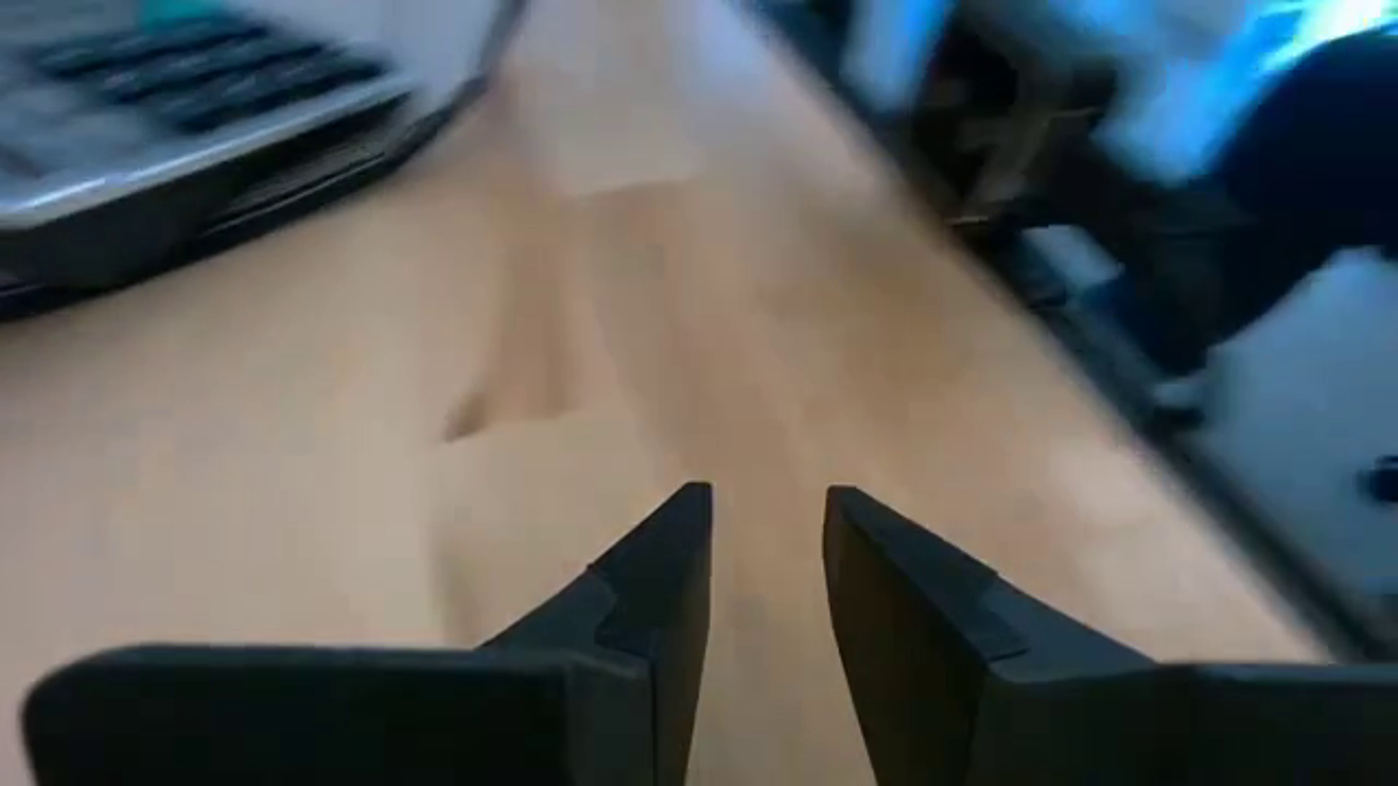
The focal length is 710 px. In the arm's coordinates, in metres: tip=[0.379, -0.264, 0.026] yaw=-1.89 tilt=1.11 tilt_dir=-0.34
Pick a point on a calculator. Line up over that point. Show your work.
Calculator: pixel (178, 110)
Going straight down, the gripper lands at: (759, 593)
Gap right in the picture: about -0.142 m
Gap up in the picture: about 0.111 m
Picture right, in the arm's axes = (cos(yaw), sin(yaw)) = (cos(-1.89), sin(-1.89)) = (-0.314, -0.949)
Picture up, in the arm's axes = (-sin(yaw), cos(yaw)) = (0.949, -0.314)
Move = gap right * picture right + gap up * picture up = -0.142 * (-0.314, -0.949) + 0.111 * (0.949, -0.314) = (0.150, 0.100) m
Target = tip + move = (0.379, -0.264) + (0.150, 0.100) = (0.529, -0.164) m
Distance to move = sqrt(0.150^2 + 0.100^2) = 0.180 m
Lined up already (within 0.02 m)? 0.180 >= 0.02, so no
